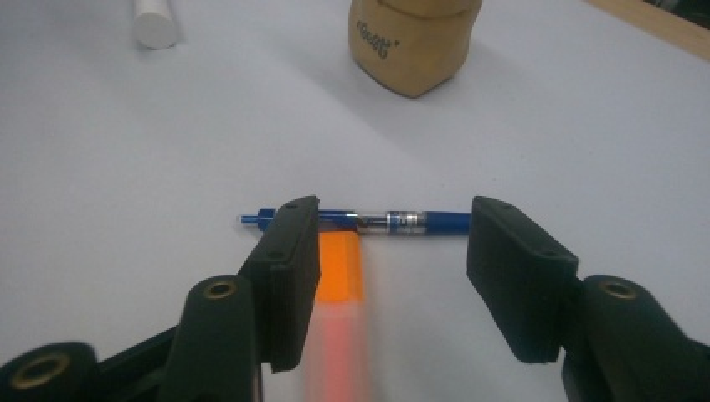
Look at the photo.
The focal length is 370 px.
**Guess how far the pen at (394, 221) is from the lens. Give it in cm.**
18.6 cm.

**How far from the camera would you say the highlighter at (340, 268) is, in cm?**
16.4 cm.

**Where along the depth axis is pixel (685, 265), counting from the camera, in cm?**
19.0 cm.

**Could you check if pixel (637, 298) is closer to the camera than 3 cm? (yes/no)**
No.

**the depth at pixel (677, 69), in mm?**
284 mm.

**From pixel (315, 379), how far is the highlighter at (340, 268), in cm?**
4.7 cm.

